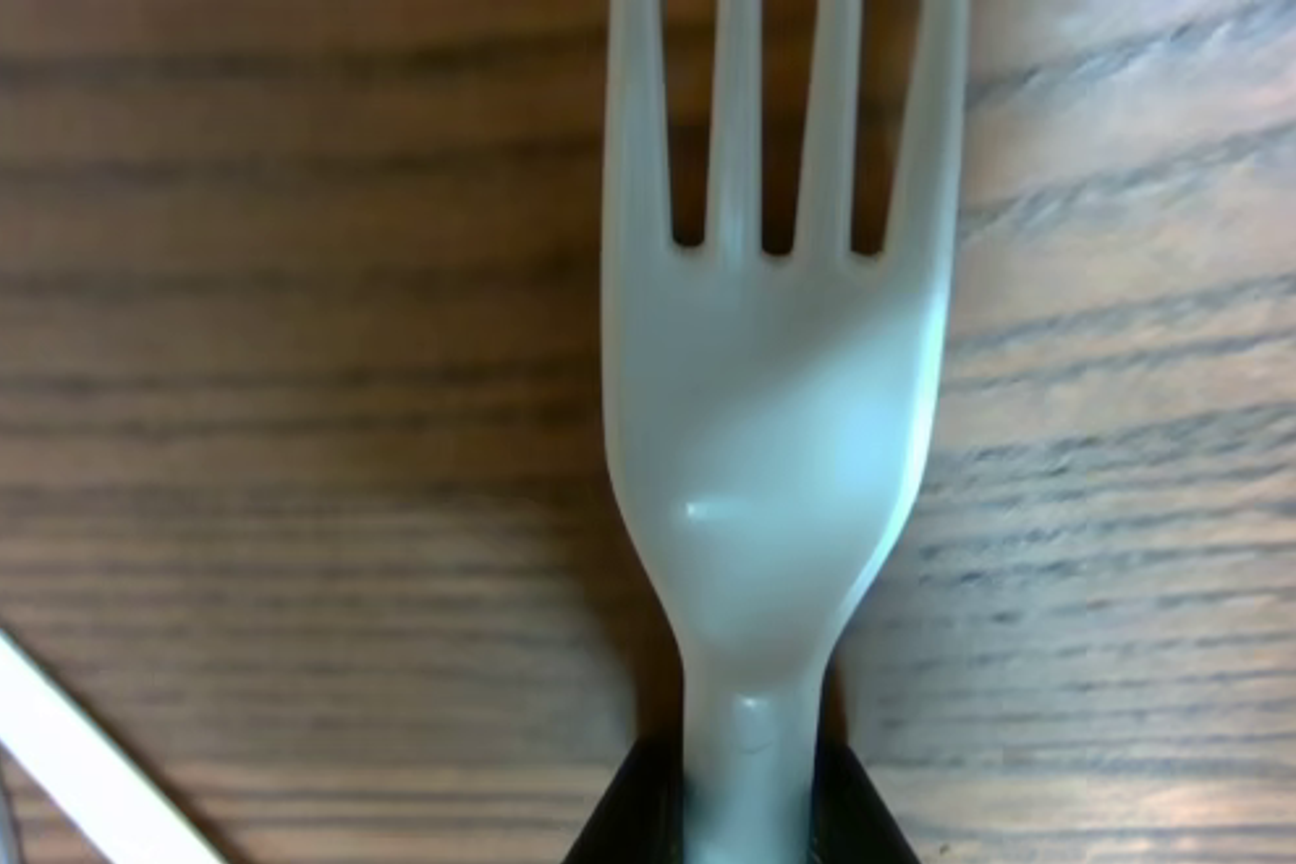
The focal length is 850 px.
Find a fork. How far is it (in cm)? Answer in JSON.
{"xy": [771, 498], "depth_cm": 7.0}
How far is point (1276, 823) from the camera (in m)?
0.097
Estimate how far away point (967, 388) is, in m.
0.069
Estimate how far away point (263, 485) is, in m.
0.077
